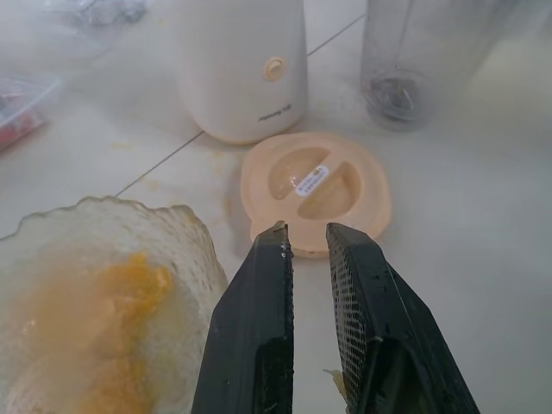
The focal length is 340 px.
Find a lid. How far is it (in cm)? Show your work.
Position in the image: (309, 180)
Edge pixels: (243, 202), (386, 186)
Span in the image = sqrt((386 - 243)**2 + (202 - 186)**2) = 144 px
Physical span ~ 12.3 cm
Depth = focal length * physical span / span in the image = 340 * 12.3 / 144 = 29.0 cm
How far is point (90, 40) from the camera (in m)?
0.44
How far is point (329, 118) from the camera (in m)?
0.37
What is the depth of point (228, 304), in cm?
6.6
